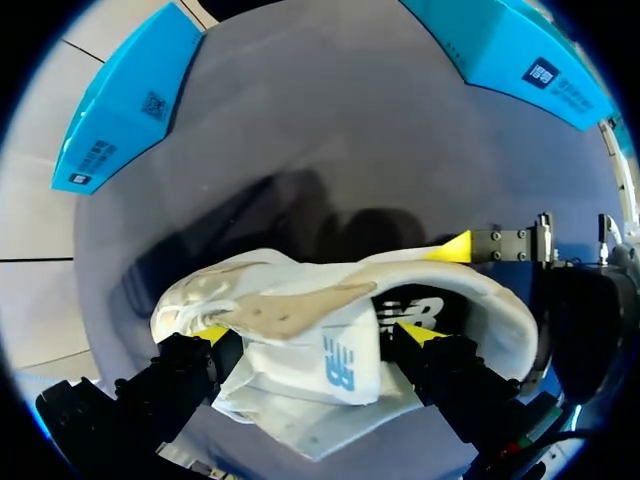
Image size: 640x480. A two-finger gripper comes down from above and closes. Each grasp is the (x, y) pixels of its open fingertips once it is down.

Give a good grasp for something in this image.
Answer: [[279, 276], [291, 351]]

